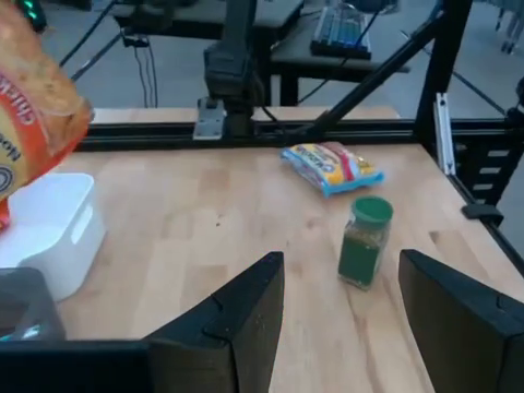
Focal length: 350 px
(1) Jaw opening for the spice jar seen at (x=365, y=239)?
A. 45 millimeters
B. 192 millimeters
C. 73 millimeters
D. 118 millimeters
Solution: A.
(2) Determine the physical width of the green lid seen at (x=372, y=209).
A. 41 millimeters
B. 25 millimeters
Solution: A.
(3) Say the depth of the green lid seen at (x=372, y=209).
A. 807 millimeters
B. 1757 millimeters
C. 370 millimeters
Solution: C.
(4) Quick check: how far is the green lid seen at (x=372, y=209) from the spice jar seen at (x=365, y=239)?
A. 128 millimeters
B. 33 millimeters
C. 65 millimeters
D. 17 millimeters
Solution: B.
